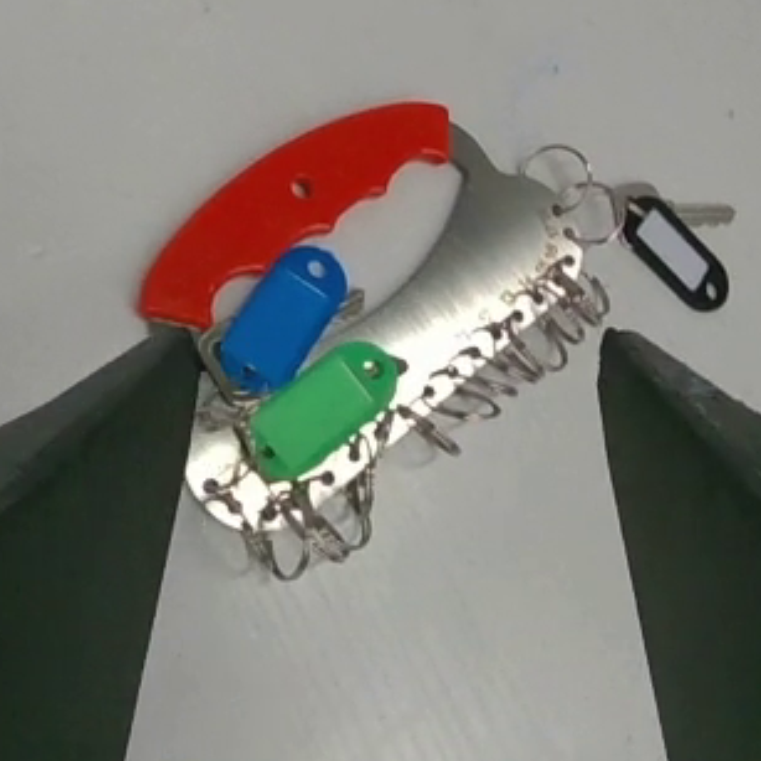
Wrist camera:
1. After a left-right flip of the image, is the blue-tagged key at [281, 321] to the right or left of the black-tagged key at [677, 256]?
right
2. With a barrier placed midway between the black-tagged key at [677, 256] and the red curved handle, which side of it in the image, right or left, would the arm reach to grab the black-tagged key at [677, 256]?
right
